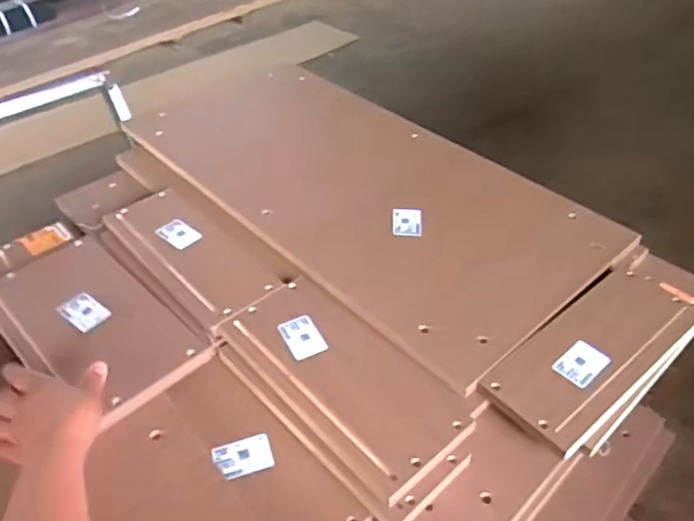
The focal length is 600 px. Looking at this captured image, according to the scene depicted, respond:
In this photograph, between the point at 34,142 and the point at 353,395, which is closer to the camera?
the point at 353,395

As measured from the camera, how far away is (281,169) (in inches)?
38.00

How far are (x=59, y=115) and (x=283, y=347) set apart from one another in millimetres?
1945

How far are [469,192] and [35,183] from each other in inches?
75.91

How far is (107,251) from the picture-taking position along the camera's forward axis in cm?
82.0

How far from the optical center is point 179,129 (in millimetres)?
1056

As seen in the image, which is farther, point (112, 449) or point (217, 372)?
point (217, 372)

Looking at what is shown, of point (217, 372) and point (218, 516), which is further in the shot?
point (217, 372)

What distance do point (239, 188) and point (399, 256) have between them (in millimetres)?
282

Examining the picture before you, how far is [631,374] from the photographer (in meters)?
0.657

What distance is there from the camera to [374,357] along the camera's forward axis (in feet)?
2.244

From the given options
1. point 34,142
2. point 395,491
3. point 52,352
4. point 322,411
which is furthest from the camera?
point 34,142

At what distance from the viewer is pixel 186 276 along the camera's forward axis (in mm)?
786

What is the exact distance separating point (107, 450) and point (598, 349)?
1.776ft

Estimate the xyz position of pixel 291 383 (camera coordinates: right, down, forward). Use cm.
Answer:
(-6.2, 13.7, 66.5)

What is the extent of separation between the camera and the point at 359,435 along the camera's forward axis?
0.613 meters

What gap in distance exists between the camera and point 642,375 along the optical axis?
660mm

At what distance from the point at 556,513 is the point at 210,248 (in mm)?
572

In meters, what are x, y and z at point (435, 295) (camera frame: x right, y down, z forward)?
(0.112, 0.044, 0.757)

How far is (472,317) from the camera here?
0.730 m

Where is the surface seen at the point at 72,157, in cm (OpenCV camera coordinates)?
(-105.2, -39.5, 229.3)

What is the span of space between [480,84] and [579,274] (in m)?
1.964

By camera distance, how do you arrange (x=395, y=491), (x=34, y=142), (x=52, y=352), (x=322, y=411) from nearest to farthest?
(x=395, y=491) → (x=322, y=411) → (x=52, y=352) → (x=34, y=142)
